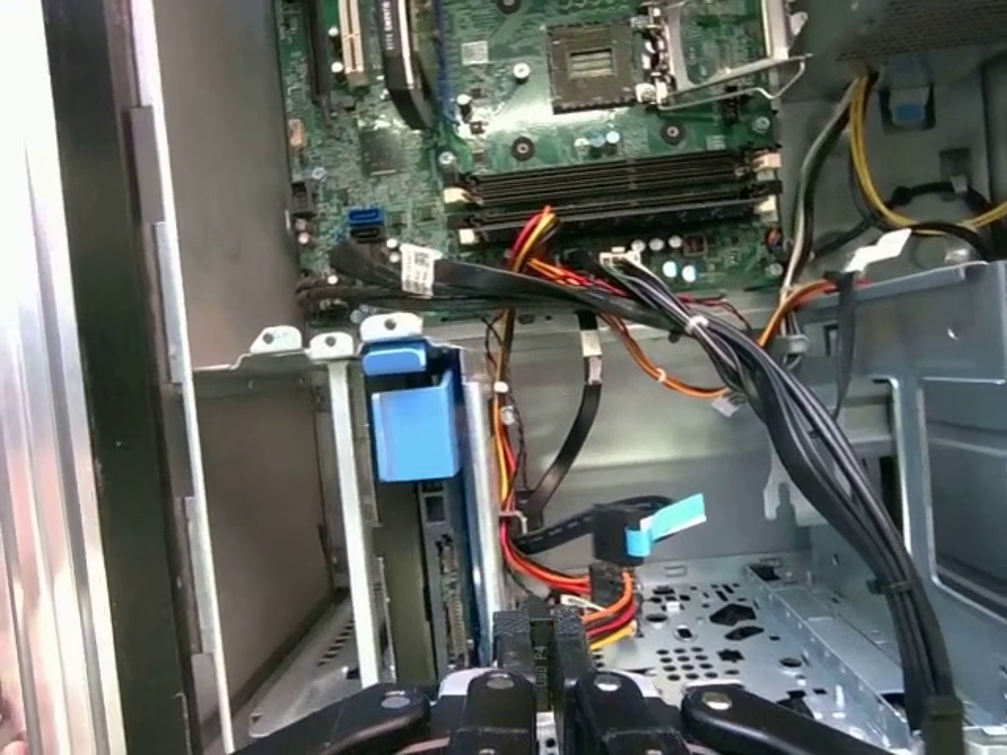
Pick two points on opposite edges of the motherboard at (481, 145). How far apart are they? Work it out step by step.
Real size: about 24.1 cm
Edges: (288, 145), (774, 145)
Size in pixels = 774 - 288 = 486 px
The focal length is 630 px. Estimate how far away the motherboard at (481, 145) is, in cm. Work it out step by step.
Distance = focal length * real size / size in pixels = 630 * 24.1 / 486 = 31.2 cm
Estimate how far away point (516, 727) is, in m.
0.090
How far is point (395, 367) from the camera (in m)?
0.175
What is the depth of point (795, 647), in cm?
24.3
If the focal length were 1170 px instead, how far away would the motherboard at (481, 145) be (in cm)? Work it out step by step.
Distance = focal length * real size / size in pixels = 1170 * 24.1 / 486 = 58.0 cm
